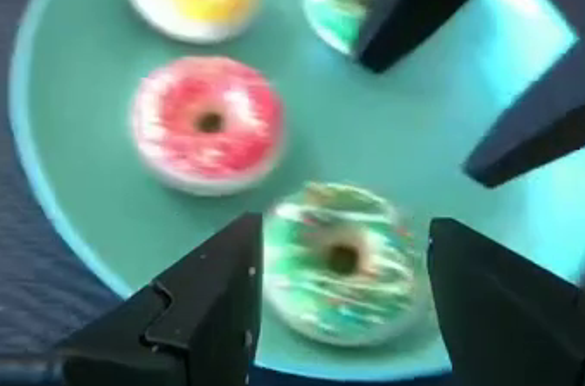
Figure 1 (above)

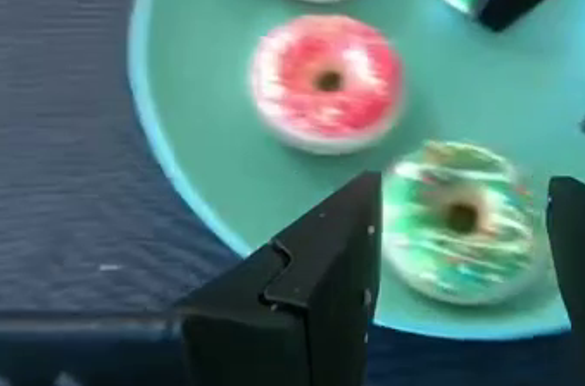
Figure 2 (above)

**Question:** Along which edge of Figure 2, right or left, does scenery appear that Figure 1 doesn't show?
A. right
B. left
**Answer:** B

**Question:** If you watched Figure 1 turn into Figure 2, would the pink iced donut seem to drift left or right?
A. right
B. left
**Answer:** A

